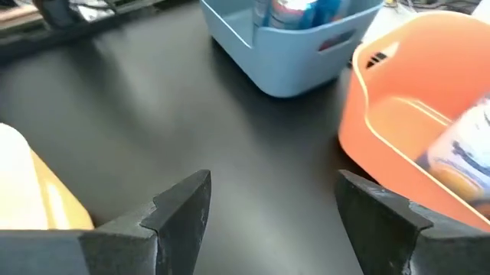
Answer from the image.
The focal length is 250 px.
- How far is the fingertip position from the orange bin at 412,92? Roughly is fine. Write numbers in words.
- thirty-three centimetres
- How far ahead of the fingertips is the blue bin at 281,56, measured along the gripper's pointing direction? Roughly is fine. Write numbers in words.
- twenty-one centimetres
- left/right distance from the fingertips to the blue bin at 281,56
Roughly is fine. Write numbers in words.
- three centimetres to the right
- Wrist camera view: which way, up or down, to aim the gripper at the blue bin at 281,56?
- up
